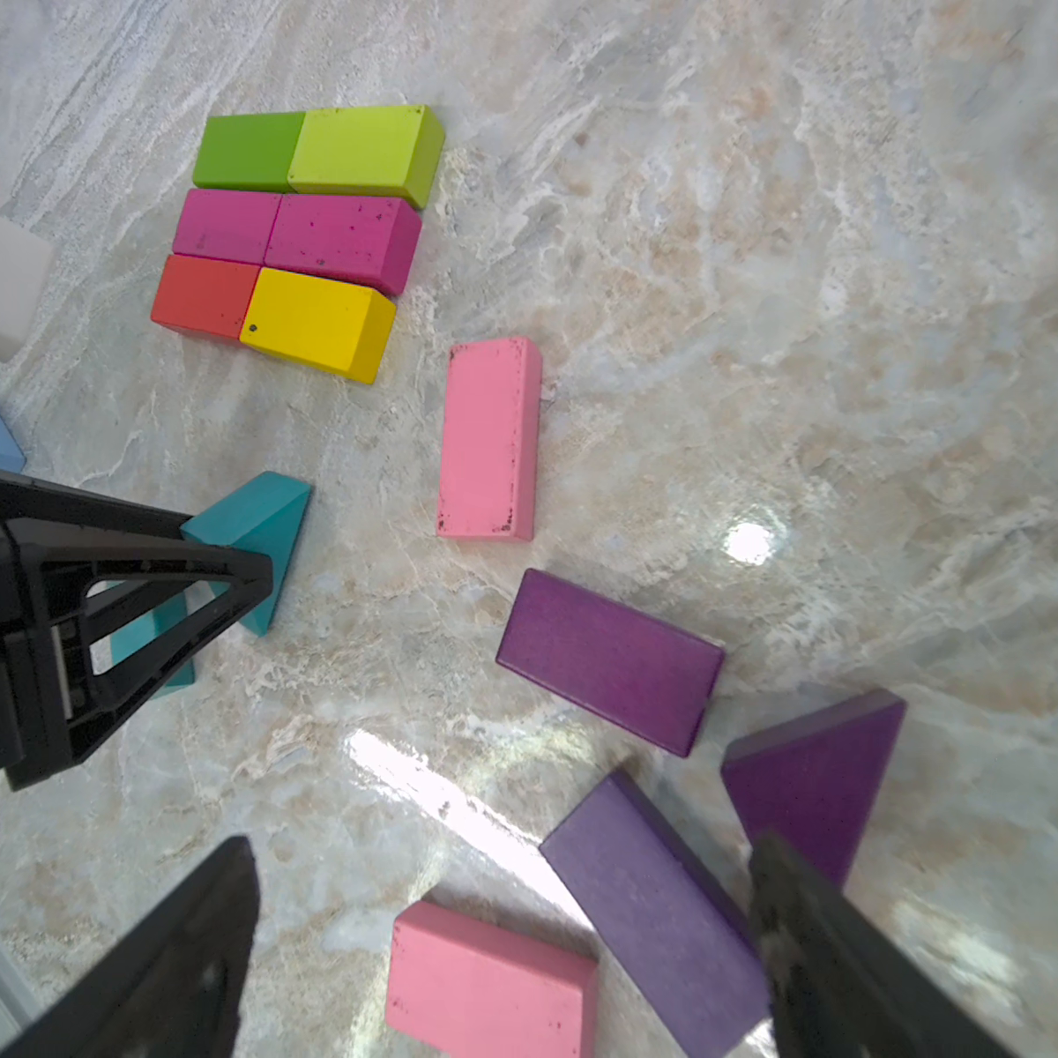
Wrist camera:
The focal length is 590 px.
Operator: Looking at this picture, how long is the purple block at [629, 666], in cm? Return JSON.
Robot: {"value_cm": 5.9}
Operator: Judging by the image, how wide do you think the purple block at [629, 666] is, in cm? Return JSON.
Robot: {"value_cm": 2.9}
Operator: I'd like to know the distance between the purple block at [629, 666] and the teal block at [252, 519]. Give it in cm. Return JSON.
Robot: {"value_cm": 14.4}
